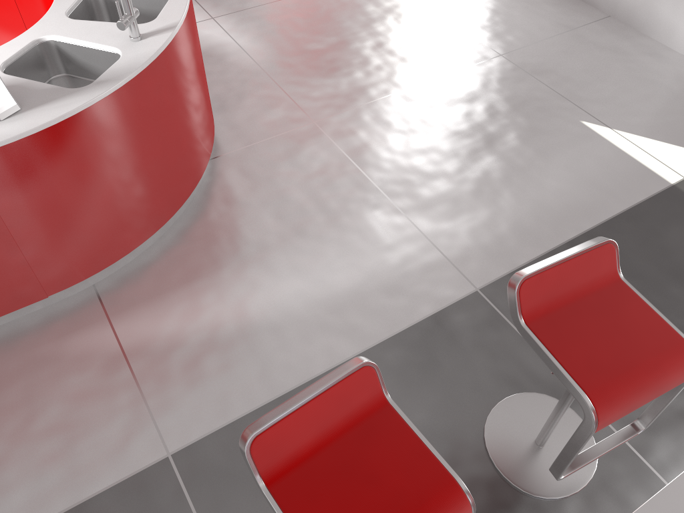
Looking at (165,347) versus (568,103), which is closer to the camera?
(165,347)

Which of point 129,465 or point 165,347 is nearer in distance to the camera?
point 129,465

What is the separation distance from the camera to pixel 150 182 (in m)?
2.65

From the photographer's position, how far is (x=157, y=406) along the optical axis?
2338 millimetres

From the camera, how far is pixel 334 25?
4362 millimetres

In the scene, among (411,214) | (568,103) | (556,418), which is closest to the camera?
(556,418)

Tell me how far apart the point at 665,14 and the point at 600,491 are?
3.50 meters

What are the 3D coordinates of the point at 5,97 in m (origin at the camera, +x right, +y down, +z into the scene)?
(-1.20, -0.56, 2.10)

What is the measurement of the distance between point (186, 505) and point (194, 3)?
380 cm

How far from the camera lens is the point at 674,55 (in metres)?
4.14

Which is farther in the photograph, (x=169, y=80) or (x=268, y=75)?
(x=268, y=75)

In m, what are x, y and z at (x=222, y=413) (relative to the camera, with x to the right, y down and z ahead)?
(-0.47, 0.61, 2.32)

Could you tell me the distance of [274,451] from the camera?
1.41 m

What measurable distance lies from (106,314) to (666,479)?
2.35m

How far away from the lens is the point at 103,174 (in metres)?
2.40

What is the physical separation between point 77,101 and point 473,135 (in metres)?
2.20

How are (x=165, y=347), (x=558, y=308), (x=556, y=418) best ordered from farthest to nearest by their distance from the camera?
(x=165, y=347) > (x=556, y=418) > (x=558, y=308)

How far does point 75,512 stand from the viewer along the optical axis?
207 cm

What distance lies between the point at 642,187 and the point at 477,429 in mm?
1791

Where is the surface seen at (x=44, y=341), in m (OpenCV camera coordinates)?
(-1.27, 0.36, 2.53)

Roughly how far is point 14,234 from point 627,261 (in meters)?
2.71

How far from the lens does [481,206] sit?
10.2ft

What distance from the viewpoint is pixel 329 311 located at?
104 inches
